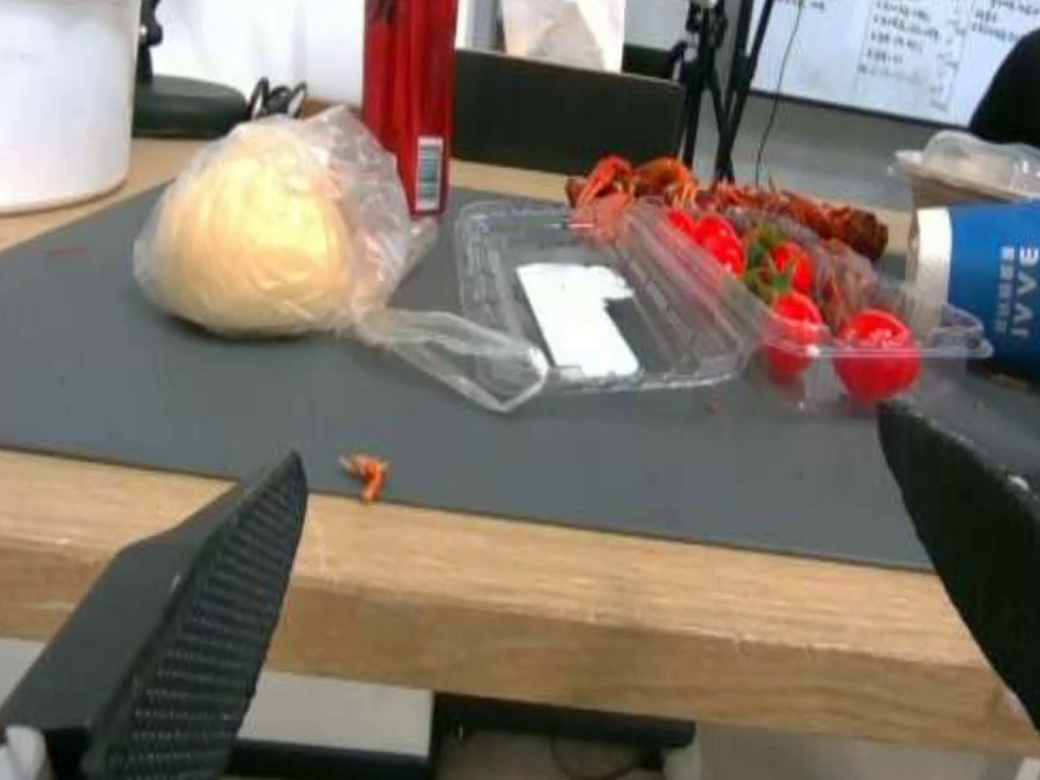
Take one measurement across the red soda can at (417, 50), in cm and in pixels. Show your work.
Actual size ≈ 5.3 cm
Opposite edges: (363, 50), (452, 51)
Size in pixels = √((452 − 363)² + (51 − 50)²) = 89 px
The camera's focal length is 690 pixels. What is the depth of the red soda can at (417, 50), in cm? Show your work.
Distance = focal length × actual size ÷ size in pixels = 690 × 5.3 ÷ 89 = 41.1 cm
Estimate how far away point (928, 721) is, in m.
0.17
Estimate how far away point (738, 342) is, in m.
0.28
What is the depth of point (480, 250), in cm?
39.6
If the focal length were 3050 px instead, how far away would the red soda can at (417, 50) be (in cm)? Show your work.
Distance = focal length × actual size ÷ size in pixels = 3050 × 5.3 ÷ 89 = 181.6 cm
